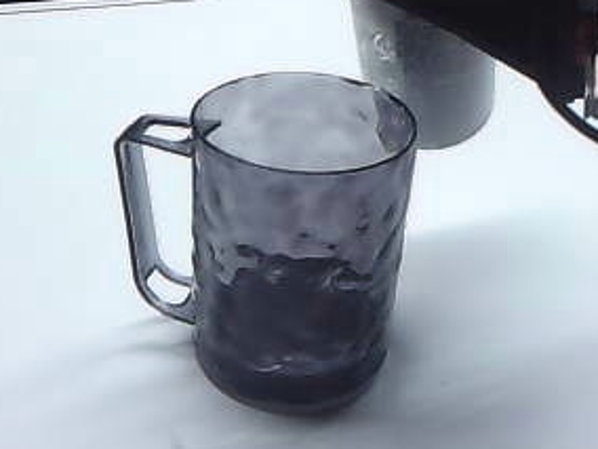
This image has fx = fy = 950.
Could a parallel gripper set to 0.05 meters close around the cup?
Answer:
No.
